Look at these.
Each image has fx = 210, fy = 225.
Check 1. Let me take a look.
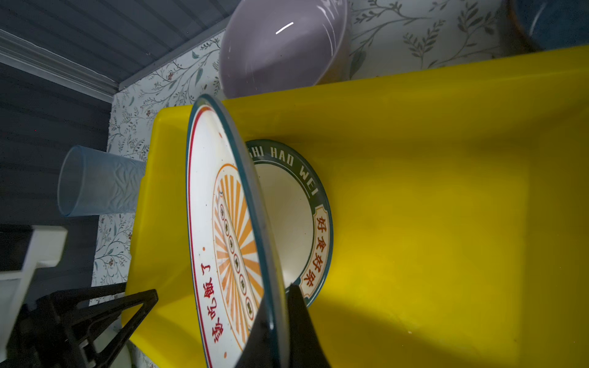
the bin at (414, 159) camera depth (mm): 191
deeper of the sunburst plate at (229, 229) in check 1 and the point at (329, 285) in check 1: point at (329, 285) in check 1
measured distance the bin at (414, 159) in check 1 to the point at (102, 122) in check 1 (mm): 753
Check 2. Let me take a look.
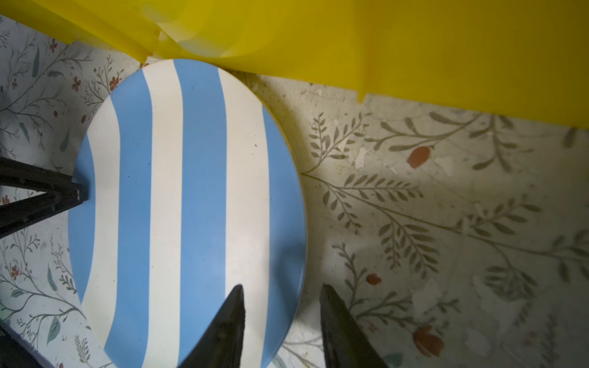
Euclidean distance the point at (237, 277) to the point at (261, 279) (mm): 16
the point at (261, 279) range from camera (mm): 115
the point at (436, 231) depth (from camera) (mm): 95
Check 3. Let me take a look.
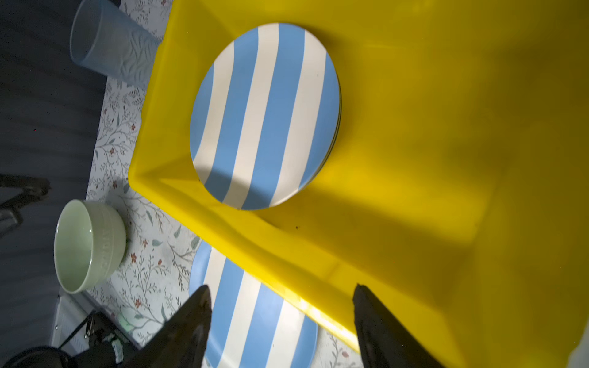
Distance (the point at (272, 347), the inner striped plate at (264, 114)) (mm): 255
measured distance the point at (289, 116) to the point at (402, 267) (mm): 179
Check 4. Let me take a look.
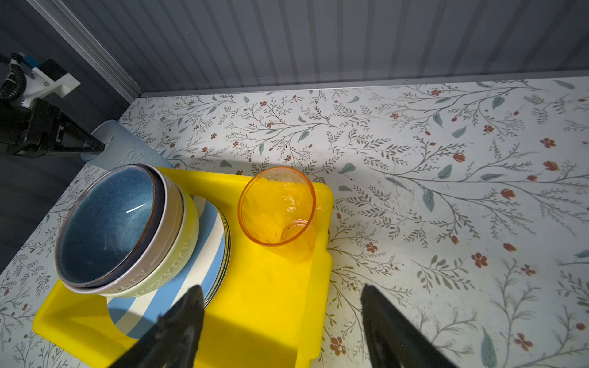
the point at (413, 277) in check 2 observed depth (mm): 97
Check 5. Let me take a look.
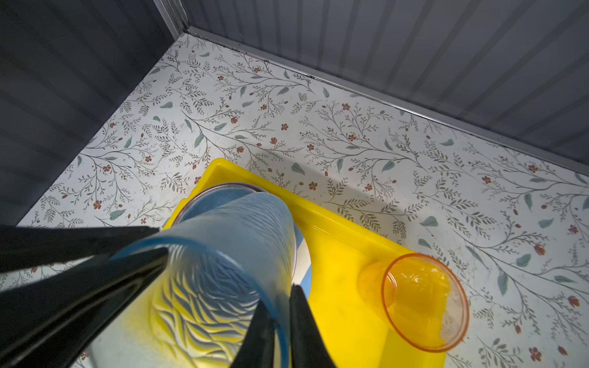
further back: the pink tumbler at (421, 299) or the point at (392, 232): point at (392, 232)
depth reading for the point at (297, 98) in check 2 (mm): 120
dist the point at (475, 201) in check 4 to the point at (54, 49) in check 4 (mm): 998
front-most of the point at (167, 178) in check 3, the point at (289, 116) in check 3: point at (289, 116) in check 3
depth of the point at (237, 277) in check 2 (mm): 120
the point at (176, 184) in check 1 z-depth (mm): 269
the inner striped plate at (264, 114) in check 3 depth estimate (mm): 239
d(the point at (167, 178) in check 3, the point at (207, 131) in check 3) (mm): 80
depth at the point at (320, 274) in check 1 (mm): 198
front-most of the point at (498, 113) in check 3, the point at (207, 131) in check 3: point at (498, 113) in check 3
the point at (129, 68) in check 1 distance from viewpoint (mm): 530
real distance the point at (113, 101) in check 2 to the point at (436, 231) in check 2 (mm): 219
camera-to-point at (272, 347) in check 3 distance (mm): 242
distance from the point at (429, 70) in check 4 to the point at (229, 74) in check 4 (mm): 495
